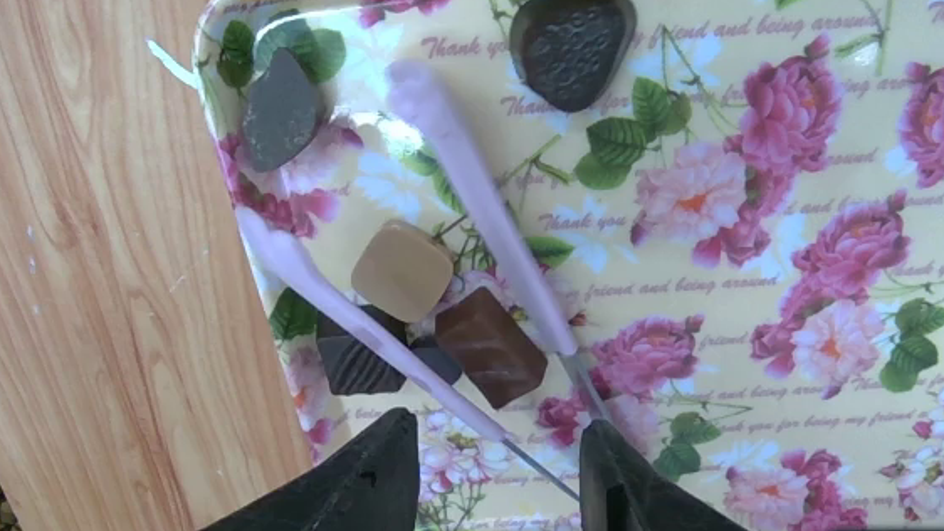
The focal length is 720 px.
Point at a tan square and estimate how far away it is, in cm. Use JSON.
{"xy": [400, 276], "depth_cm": 21.9}
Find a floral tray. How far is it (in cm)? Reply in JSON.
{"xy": [886, 239], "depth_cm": 22.2}
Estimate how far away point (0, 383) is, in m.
0.250
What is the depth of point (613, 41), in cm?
18.9
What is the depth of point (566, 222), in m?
0.218
